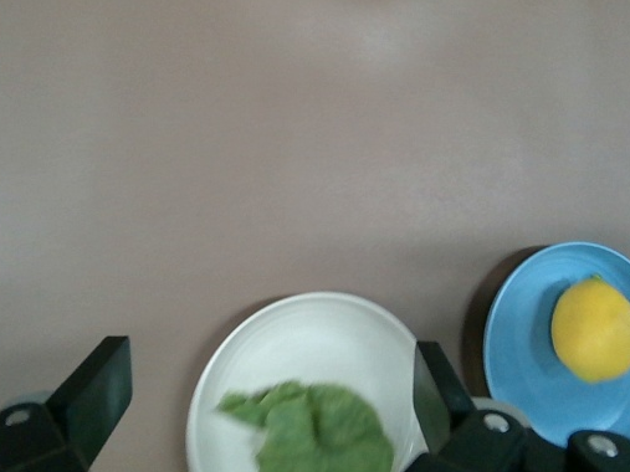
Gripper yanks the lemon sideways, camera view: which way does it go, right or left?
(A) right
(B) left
B
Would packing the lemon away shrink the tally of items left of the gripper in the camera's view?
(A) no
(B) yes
A
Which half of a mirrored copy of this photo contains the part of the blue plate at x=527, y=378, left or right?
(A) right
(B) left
B
